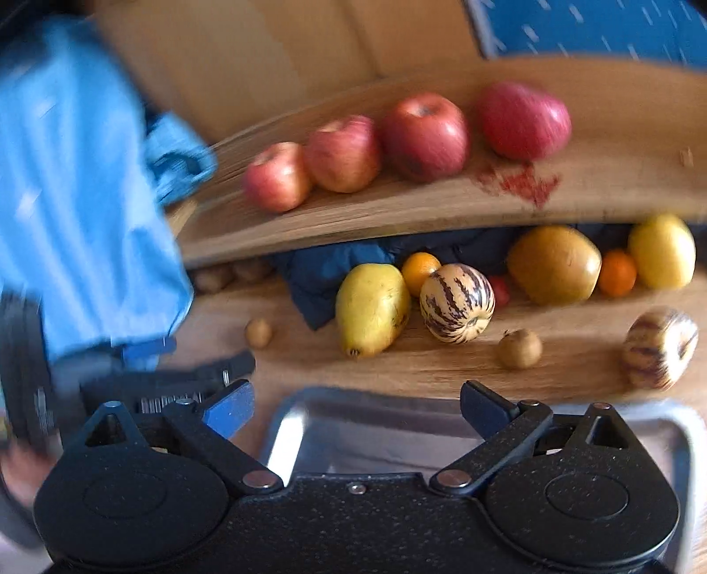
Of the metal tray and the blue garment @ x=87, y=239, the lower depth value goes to the metal tray.
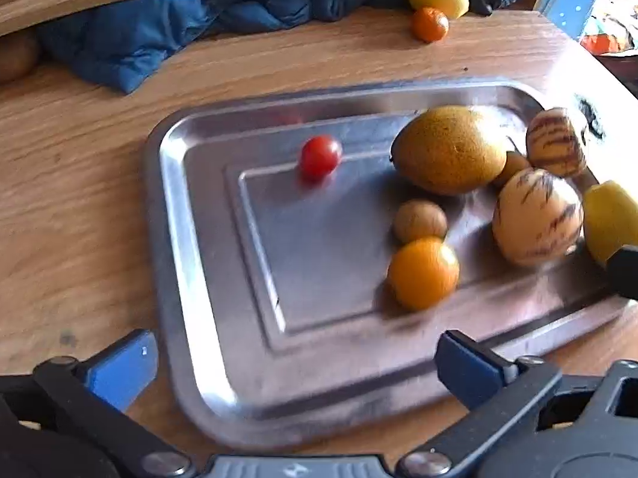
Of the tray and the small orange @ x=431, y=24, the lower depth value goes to the tray.
